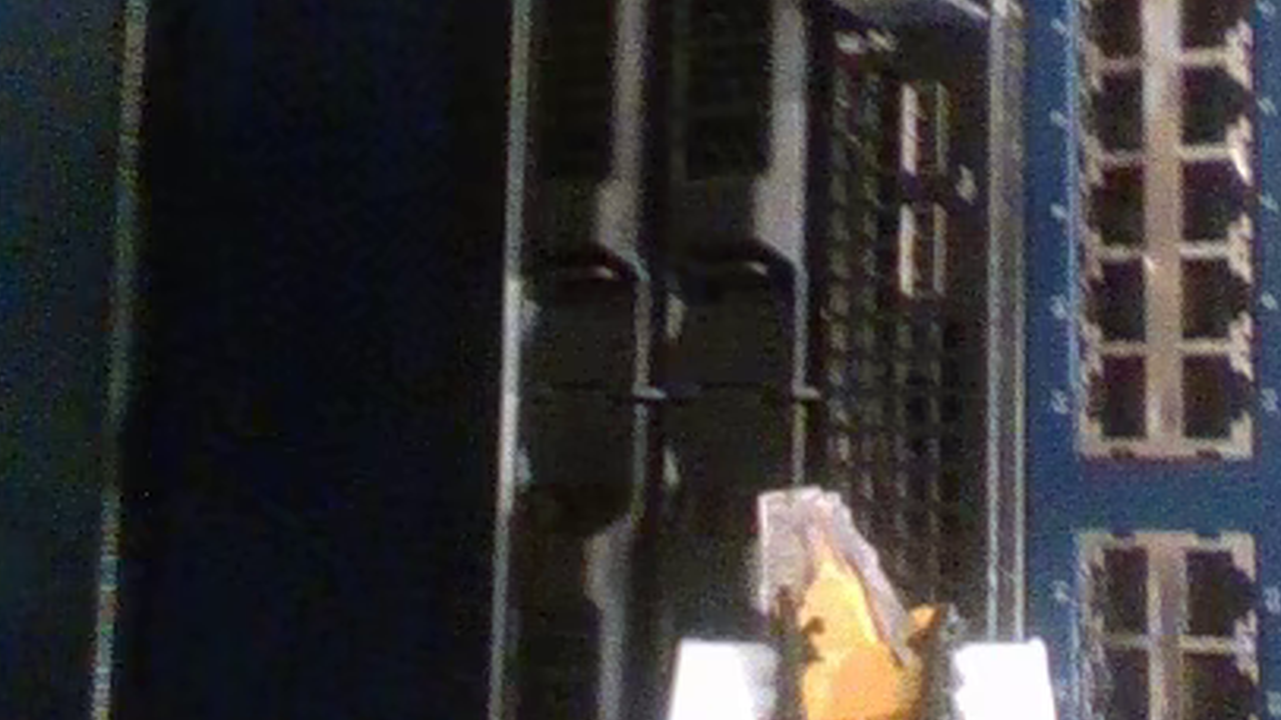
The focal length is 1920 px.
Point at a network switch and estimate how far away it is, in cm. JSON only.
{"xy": [1206, 156], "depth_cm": 27.6}
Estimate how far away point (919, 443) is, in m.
0.283
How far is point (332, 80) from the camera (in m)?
0.423
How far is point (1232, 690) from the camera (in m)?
0.265
